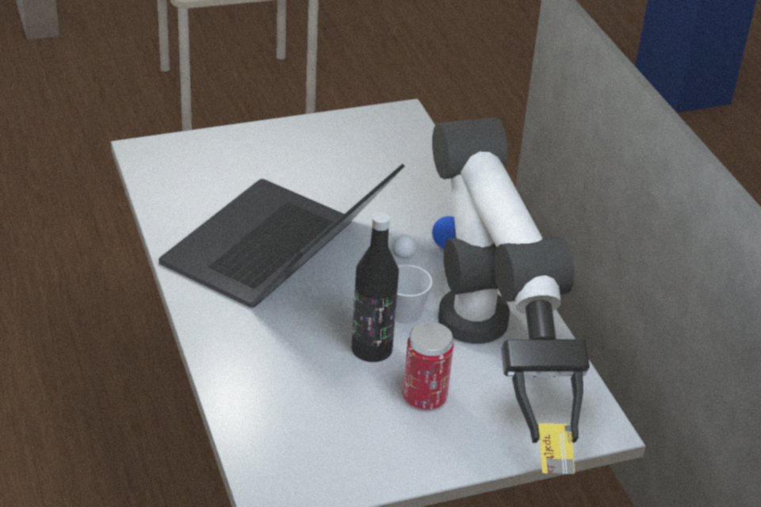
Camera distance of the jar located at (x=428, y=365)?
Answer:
8.0 ft
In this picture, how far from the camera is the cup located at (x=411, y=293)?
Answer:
8.9 ft
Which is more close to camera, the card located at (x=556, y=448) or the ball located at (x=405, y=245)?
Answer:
the card
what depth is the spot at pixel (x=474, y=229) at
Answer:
8.4 ft
